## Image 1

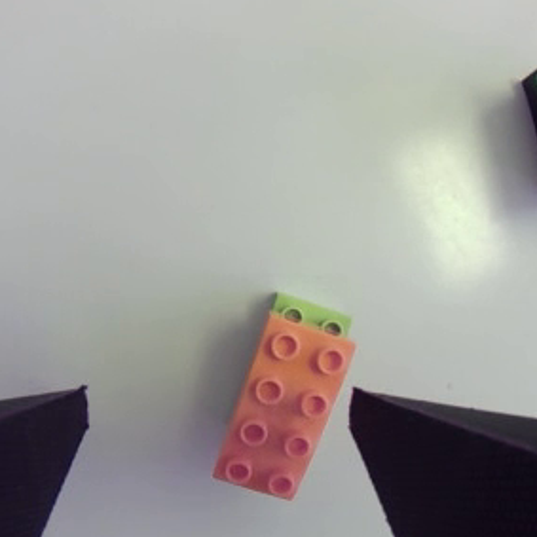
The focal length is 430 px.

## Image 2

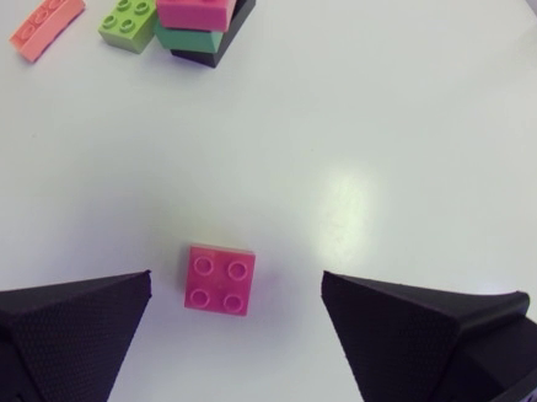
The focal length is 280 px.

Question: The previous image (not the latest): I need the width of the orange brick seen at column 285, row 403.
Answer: 30 mm

